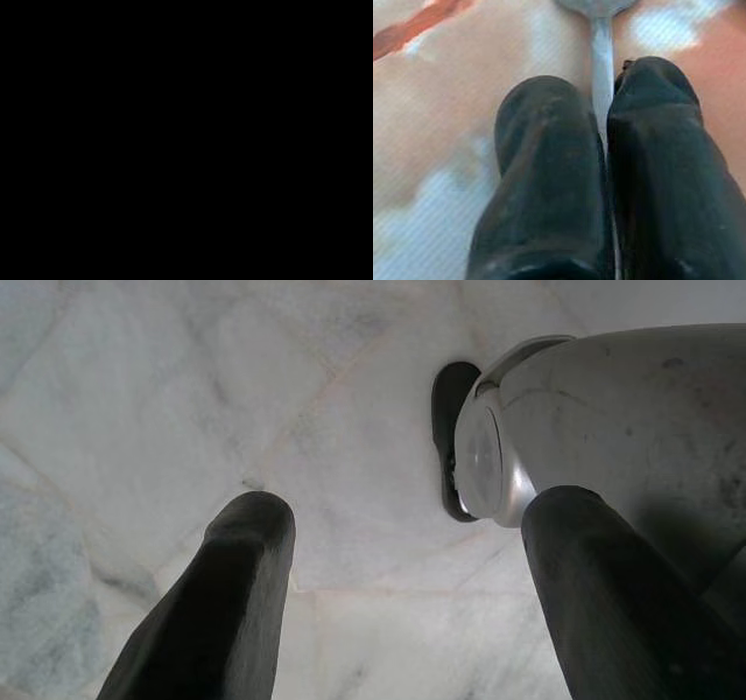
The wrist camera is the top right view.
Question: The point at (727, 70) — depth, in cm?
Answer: approximately 10.6 cm

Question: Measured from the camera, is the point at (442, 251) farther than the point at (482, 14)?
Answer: nope

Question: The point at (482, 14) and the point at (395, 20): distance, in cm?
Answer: approximately 2.2 cm

